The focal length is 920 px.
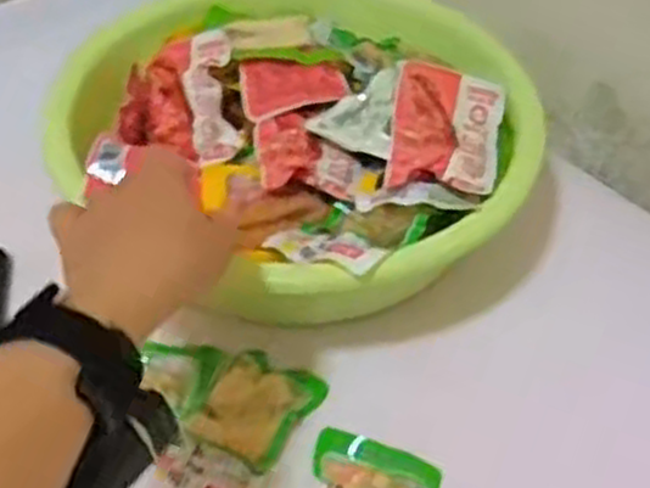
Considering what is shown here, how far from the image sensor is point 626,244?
0.758 m

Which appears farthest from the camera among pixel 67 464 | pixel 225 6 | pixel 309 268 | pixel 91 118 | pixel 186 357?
pixel 225 6

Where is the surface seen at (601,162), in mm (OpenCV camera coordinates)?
(235, -70, 774)

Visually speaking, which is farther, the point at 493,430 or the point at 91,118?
the point at 91,118

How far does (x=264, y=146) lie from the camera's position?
64.8cm

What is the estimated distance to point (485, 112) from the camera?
0.665 meters

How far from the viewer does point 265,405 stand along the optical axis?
584 mm

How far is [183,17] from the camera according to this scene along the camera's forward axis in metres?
0.738

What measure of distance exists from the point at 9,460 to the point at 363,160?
36.7cm

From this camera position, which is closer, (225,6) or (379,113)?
(379,113)

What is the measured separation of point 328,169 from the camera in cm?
62.3

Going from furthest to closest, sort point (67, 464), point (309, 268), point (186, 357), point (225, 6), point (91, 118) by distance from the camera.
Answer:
1. point (225, 6)
2. point (91, 118)
3. point (186, 357)
4. point (309, 268)
5. point (67, 464)

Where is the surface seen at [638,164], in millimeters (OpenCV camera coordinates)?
(258, -65, 748)

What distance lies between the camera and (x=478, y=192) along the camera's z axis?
23.57 inches

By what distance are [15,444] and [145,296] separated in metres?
0.099

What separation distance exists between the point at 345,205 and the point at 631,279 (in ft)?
0.944

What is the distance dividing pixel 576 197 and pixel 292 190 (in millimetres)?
291

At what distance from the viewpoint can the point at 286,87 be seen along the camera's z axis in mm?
694

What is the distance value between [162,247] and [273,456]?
19.3 cm

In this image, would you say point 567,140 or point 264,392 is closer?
point 264,392

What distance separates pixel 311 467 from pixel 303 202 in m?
0.174

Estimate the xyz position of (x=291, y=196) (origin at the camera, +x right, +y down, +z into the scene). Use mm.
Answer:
(-22, -31, 614)

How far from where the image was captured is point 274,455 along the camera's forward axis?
56.4 cm
